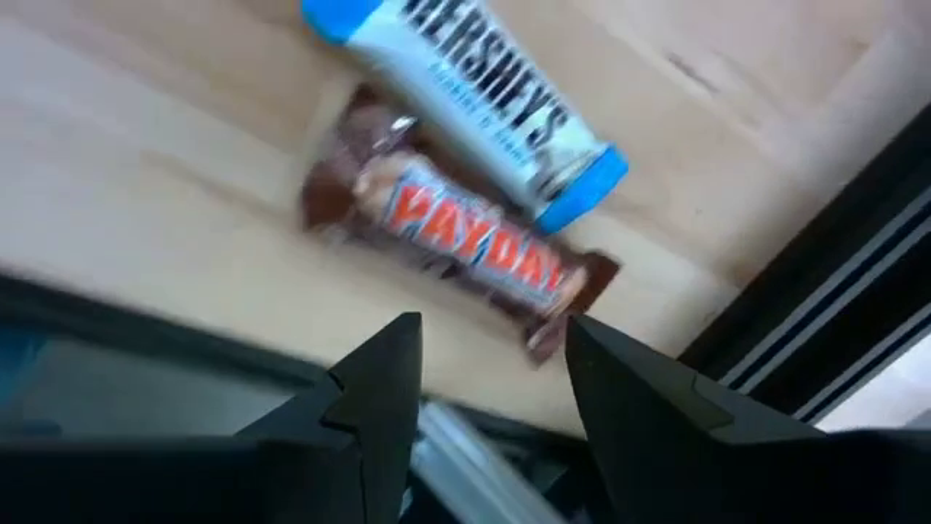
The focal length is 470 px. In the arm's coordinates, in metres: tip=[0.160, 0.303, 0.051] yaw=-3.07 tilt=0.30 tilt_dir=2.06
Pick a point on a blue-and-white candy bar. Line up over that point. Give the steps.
Blue-and-white candy bar: at (464, 89)
Where the gripper would land: (485, 251)
Gap right in the image ~ -0.005 m
Gap up in the image ~ 0.042 m
Image right, in the arm's axes = (cos(yaw), sin(yaw)) = (cos(-3.07), sin(-3.07)) = (-0.997, -0.072)
Image up, in the arm's axes = (-sin(yaw), cos(yaw)) = (0.072, -0.997)
Move = gap right * image right + gap up * image up = -0.005 * (-0.997, -0.072) + 0.042 * (0.072, -0.997) = (0.008, -0.042) m
Target = tip + move = (0.160, 0.303) + (0.008, -0.042) = (0.168, 0.261) m
Distance to move = sqrt(0.008**2 + (-0.042)**2) = 0.043 m
Lined up to begin with (within 0.02 m)? 0.043 >= 0.02, so no
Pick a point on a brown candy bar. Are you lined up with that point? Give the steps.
Brown candy bar: at (458, 239)
Where the gripper would land: (485, 251)
Gap right in the image ~ -0.008 m
Gap up in the image ~ 0.005 m
Image right, in the arm's axes = (cos(yaw), sin(yaw)) = (cos(-3.07), sin(-3.07)) = (-0.997, -0.072)
Image up, in the arm's axes = (-sin(yaw), cos(yaw)) = (0.072, -0.997)
Move = gap right * image right + gap up * image up = -0.008 * (-0.997, -0.072) + 0.005 * (0.072, -0.997) = (0.008, -0.004) m
Target = tip + move = (0.160, 0.303) + (0.008, -0.004) = (0.168, 0.299) m
Distance to move = sqrt(0.008**2 + (-0.004)**2) = 0.009 m
Lined up (within 0.02 m)? 0.009 < 0.02, so yes
